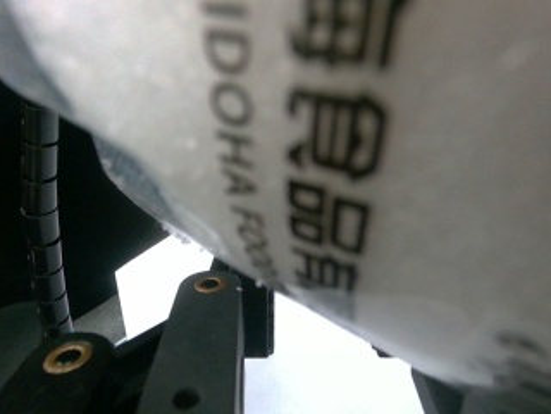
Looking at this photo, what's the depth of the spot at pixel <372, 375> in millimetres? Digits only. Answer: 210
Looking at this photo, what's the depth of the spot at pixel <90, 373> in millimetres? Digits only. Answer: 65
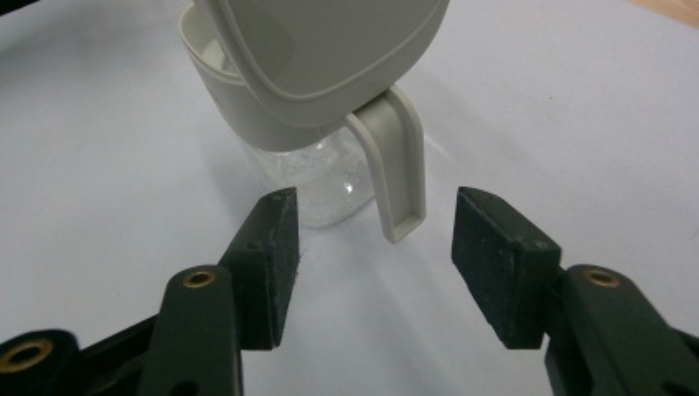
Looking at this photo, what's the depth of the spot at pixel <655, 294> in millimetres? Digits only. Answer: 157
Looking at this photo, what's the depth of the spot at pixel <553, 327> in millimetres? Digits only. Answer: 69
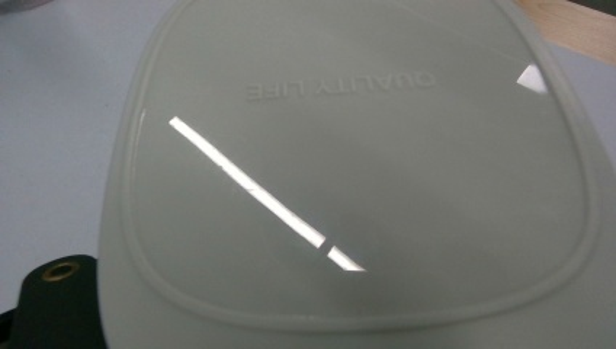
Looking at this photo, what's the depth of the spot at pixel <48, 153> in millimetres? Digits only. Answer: 190
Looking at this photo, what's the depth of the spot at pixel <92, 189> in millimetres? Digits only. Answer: 177
